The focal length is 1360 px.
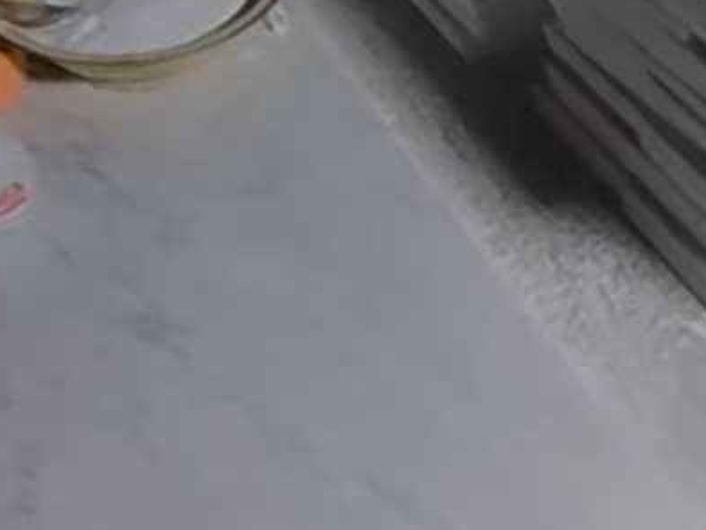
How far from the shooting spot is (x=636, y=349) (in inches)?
27.06

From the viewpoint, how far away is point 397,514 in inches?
24.61

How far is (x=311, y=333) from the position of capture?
27.75 inches

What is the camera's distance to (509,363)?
685mm

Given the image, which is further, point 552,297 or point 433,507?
point 552,297

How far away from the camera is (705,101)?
680 mm

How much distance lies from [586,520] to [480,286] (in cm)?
15.5

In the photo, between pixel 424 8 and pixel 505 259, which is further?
pixel 424 8

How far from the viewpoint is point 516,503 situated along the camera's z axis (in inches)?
24.52

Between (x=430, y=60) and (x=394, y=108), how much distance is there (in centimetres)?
5.0

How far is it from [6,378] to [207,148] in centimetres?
18.8

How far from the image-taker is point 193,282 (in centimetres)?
72.4

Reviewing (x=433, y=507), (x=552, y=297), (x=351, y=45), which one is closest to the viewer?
(x=433, y=507)

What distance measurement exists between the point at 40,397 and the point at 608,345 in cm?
27.9

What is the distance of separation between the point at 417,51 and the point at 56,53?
0.730 ft

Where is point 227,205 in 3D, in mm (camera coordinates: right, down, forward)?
(-70, -33, 766)

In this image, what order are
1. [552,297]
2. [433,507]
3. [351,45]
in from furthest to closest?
[351,45]
[552,297]
[433,507]

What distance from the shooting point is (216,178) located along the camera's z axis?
0.777 m

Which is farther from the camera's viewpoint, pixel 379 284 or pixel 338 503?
pixel 379 284

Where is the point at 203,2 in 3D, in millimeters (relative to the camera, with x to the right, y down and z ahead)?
(-96, -169, 875)

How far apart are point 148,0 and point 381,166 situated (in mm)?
196

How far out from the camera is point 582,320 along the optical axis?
699 mm

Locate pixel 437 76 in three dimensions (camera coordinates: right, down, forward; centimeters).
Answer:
(5.3, -11.9, 85.1)
